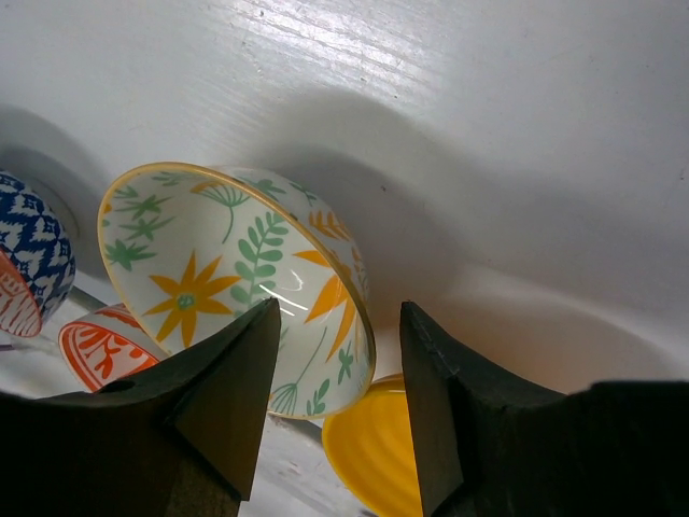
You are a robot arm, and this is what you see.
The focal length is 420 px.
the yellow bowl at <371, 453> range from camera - 22 centimetres
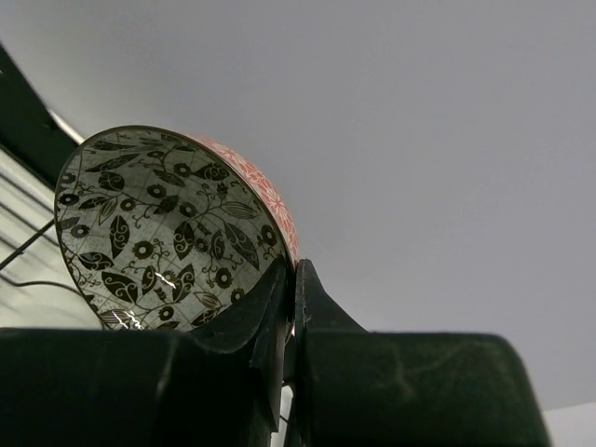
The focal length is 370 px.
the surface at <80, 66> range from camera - 27 centimetres
